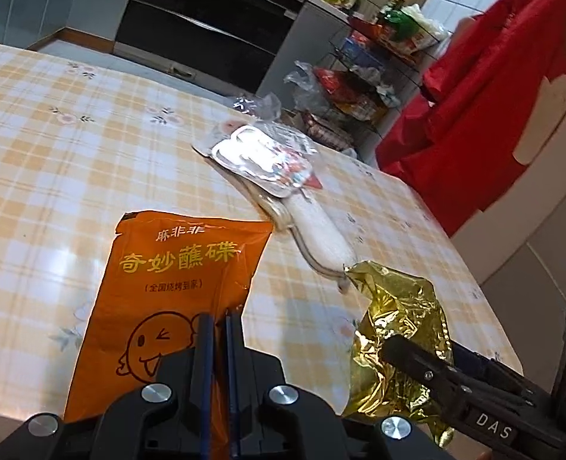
how far behind the point at [77, 427], depth-wise, is the point at [15, 136]? No need to be exact. Say it as you would aloud. Answer: twenty-seven centimetres
For this photo, is the point at [83, 34] or the point at [88, 232] closer to the camera? Answer: the point at [88, 232]
How far is the point at [373, 2] from where the picture was taken? No need to be exact. Say it as you would aloud. Answer: one hundred sixty-nine centimetres
